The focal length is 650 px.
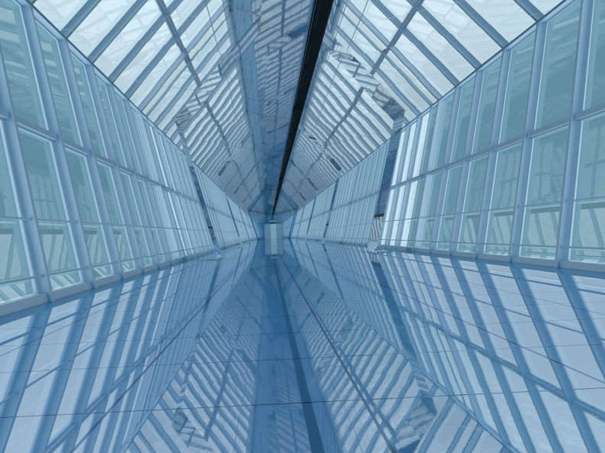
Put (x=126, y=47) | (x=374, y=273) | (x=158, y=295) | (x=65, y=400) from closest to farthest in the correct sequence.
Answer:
(x=65, y=400), (x=158, y=295), (x=374, y=273), (x=126, y=47)

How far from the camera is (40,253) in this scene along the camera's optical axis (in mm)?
8112

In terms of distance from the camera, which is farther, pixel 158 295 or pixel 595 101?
pixel 595 101

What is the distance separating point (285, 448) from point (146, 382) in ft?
4.12

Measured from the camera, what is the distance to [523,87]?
3339cm

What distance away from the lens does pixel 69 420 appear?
2774 mm

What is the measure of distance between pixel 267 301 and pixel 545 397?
175 inches

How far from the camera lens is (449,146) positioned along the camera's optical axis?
18.5m

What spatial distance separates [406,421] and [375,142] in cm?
2732

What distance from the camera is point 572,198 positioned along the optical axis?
10445mm

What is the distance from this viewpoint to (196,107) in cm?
1783

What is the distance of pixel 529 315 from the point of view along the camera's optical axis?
17.2ft

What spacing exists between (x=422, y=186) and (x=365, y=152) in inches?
215

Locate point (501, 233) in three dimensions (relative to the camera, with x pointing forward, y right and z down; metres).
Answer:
(30.31, 8.73, 0.17)

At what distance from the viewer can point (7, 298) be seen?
85.2 ft

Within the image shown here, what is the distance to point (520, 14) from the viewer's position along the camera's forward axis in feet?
38.0

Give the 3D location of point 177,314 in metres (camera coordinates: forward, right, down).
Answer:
(6.20, -1.10, 0.74)

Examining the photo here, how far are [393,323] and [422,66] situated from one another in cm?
1029

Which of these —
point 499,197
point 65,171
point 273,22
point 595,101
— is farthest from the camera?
point 595,101

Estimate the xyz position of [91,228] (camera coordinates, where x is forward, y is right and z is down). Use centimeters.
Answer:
(2463, -773, 8)

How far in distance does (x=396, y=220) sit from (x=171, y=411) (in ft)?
60.5

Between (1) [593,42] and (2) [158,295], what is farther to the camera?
(1) [593,42]

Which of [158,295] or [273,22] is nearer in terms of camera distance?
[158,295]
